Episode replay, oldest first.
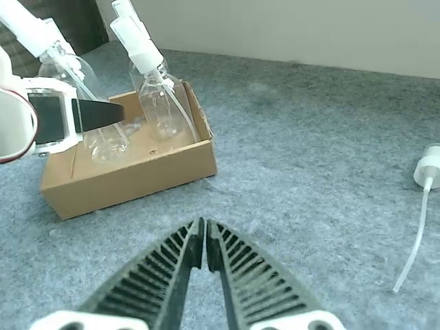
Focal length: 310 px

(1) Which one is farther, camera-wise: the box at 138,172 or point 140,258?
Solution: the box at 138,172
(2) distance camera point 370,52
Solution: 411 mm
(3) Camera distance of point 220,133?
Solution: 364 mm
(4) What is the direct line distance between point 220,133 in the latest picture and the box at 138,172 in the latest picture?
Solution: 120 mm
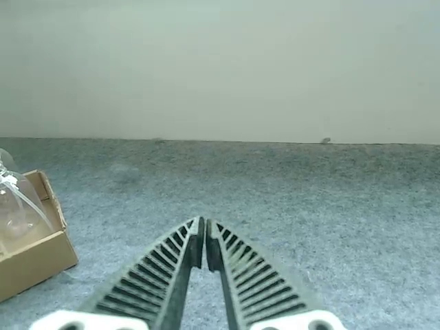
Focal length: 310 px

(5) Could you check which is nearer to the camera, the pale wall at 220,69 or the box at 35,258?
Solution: the box
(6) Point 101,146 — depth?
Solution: 523 mm
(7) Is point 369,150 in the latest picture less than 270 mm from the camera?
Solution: no
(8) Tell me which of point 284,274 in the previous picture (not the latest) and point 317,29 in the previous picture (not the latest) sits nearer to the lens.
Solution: point 284,274 in the previous picture (not the latest)
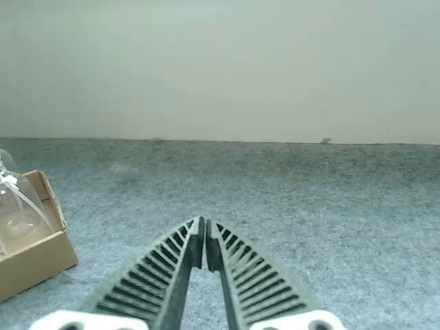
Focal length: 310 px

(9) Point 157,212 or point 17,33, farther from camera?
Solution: point 17,33
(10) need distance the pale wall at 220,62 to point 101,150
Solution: 241 mm
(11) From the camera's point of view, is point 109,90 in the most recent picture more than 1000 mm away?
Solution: no
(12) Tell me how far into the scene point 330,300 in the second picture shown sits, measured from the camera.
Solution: 235 mm
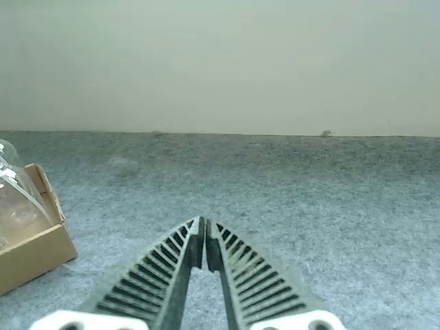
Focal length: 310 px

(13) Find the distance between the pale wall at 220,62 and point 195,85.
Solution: 52 mm
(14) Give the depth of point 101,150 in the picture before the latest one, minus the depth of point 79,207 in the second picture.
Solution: 132 mm
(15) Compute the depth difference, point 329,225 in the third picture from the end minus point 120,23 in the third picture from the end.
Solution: -134 mm
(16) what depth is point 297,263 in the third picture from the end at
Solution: 269 mm
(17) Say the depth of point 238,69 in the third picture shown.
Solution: 430 mm
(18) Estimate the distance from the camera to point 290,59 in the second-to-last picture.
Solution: 406 mm
